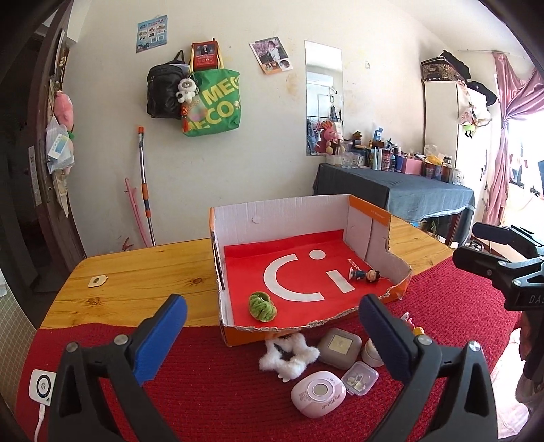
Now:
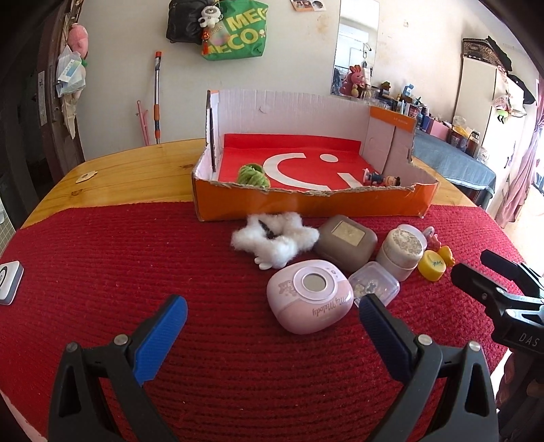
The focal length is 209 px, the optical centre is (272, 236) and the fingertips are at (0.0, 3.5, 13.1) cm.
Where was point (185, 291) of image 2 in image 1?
[235, 403]
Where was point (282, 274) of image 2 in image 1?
[299, 386]
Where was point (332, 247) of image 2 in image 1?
[329, 357]
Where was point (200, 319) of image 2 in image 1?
[251, 419]
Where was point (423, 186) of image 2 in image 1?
[398, 286]
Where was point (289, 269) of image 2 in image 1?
[303, 382]
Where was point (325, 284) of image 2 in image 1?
[327, 389]
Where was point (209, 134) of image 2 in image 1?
[216, 261]
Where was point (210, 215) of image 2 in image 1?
[237, 343]
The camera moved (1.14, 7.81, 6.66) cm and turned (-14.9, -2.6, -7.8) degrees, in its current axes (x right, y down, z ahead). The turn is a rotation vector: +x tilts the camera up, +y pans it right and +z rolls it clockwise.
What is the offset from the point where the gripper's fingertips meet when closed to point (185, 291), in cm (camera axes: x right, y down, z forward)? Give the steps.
Match in image 1: (235, 403)
Lens distortion: too large to triangulate
Estimated depth ≈ 13.1 cm
Right of the camera ≈ -6.0 cm
Down from the camera ≈ 3.8 cm
From the fingertips = (right, down, depth) − fingertips = (-6.0, 3.8, 13.1) − (0.0, 3.5, 13.1) = (-6.0, 0.3, 0.0) cm
Between the fingers? no
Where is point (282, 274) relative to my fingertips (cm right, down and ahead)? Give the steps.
Match in image 1: (299, 386)
Lens distortion: too large to triangulate
Estimated depth ≈ 12.3 cm
Right of the camera = (x − centre x) × depth ÷ focal length = (282 − 272) × 12.3 ÷ 209 = 0.6 cm
Down from the camera = (y − centre y) × depth ÷ focal length = (274 − 236) × 12.3 ÷ 209 = 2.2 cm
From the fingertips = (right, down, depth) − fingertips = (0.6, 2.2, 12.3) − (0.0, 3.5, 13.1) = (0.6, -1.3, -0.8) cm
Between the fingers? maybe
